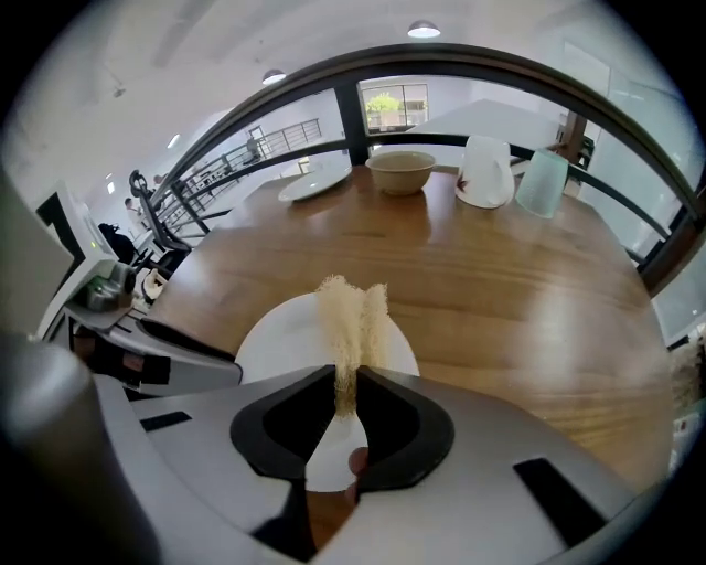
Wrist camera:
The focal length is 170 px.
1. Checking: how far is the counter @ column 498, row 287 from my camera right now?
131 mm
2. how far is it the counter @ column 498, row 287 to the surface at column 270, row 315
219 mm
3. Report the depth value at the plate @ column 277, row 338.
140 mm
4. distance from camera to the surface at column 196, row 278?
247 mm
